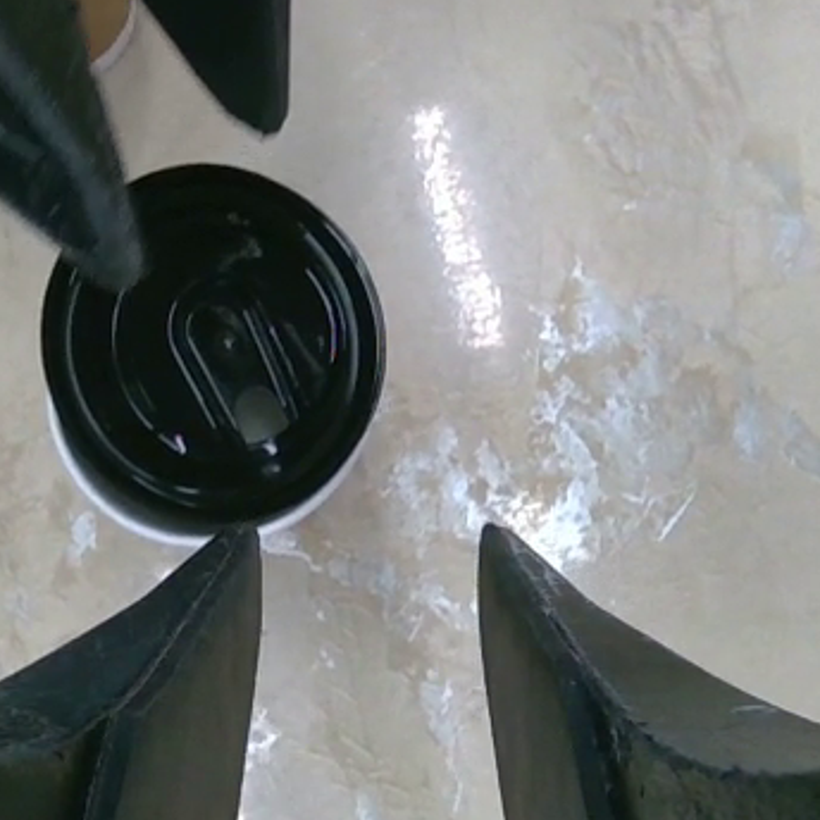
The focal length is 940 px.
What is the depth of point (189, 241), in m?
0.23
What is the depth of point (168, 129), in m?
0.36
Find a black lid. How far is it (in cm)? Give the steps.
Position in the image: (218, 384)
Edge pixels: (92, 480), (331, 225)
Apparent size = √((331 − 92)² + (480 − 225)²) = 349 px
Actual size ≈ 8.8 cm
Distance = focal length × actual size ÷ apparent size = 940 × 8.8 ÷ 349 = 23.7 cm
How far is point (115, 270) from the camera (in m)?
0.18
